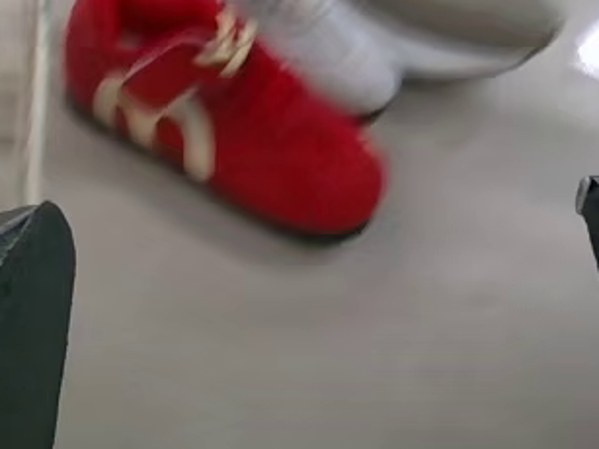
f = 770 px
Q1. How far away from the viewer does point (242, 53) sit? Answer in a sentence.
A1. I'd estimate 13 inches.

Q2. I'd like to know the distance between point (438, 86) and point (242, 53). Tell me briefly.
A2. ~5 inches

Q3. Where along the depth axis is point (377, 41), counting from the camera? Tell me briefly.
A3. 16 inches, roughly.

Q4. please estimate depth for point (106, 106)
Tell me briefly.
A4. Somewhere near 13 inches.

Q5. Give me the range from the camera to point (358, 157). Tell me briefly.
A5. Depth: 13 inches.

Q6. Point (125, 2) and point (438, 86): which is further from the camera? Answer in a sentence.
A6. Point (438, 86), it's more distant.

